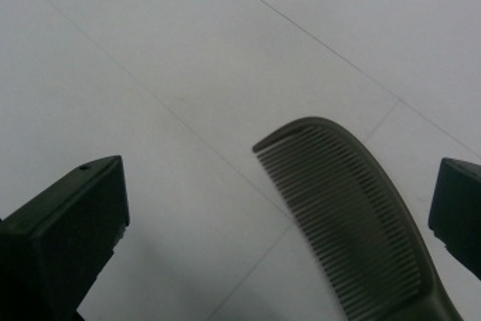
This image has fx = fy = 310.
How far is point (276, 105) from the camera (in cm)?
17.9
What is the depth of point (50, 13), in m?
0.20
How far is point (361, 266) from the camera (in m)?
0.15
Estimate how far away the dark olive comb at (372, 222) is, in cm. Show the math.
Real span ≈ 5.4 cm
Edge pixels: (314, 255), (405, 204)
Span in pixels = √((405 − 314)² + (255 − 204)²) = 104 px
Depth = focal length × real span ÷ span in pixels = 310 × 5.4 ÷ 104 = 16.1 cm
